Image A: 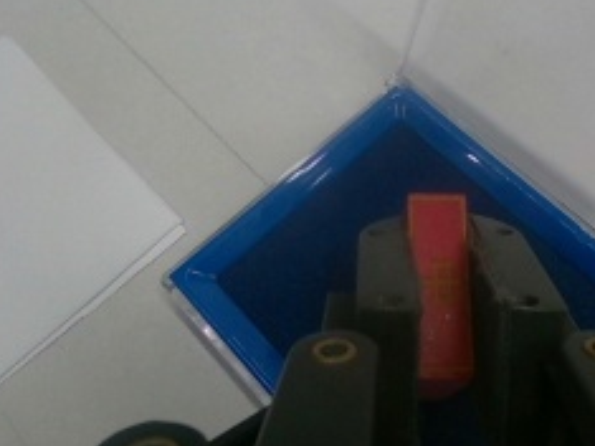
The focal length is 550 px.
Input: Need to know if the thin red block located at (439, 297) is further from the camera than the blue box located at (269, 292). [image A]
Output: nope
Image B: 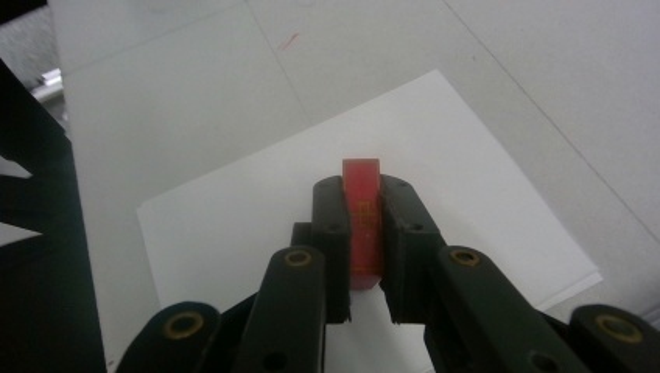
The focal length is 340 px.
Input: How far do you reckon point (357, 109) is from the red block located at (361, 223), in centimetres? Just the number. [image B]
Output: 7.5
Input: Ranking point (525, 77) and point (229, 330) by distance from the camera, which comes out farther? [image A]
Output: point (525, 77)
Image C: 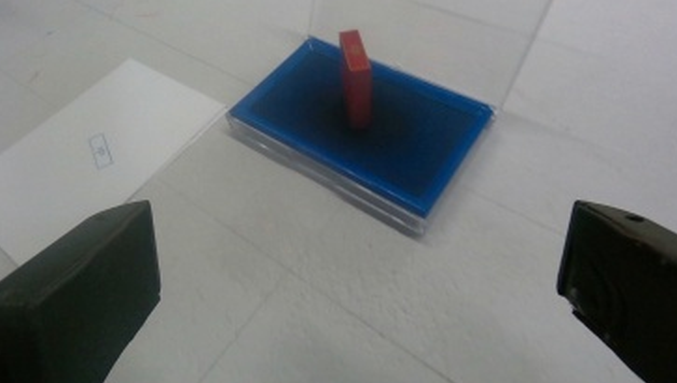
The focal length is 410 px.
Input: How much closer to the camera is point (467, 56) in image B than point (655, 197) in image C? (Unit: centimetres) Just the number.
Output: 5.7
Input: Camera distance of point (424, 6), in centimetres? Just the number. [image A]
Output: 18.6
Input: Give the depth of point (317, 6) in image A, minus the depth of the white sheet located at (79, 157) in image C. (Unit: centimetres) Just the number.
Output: -5.8
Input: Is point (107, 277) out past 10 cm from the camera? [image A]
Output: yep
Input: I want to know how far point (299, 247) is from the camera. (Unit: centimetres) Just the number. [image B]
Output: 7.5
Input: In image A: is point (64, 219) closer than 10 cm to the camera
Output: nope
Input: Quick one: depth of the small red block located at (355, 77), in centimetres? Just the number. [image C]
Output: 19.8
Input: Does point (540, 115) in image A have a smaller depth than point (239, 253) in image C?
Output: yep
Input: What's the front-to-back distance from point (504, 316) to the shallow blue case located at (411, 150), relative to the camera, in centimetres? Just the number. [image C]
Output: 3.5
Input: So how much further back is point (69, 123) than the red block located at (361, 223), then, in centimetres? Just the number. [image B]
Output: 7.2
